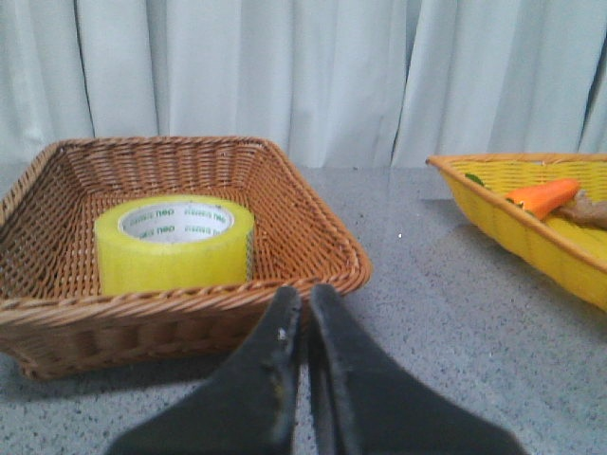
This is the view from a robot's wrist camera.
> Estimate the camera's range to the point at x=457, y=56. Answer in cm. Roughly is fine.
71 centimeters
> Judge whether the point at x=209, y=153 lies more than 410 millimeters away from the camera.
yes
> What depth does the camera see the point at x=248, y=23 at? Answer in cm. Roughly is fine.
61 centimeters
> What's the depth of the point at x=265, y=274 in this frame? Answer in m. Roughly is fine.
0.38 meters
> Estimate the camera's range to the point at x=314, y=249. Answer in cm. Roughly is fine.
36 centimeters
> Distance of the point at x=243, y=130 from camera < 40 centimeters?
no
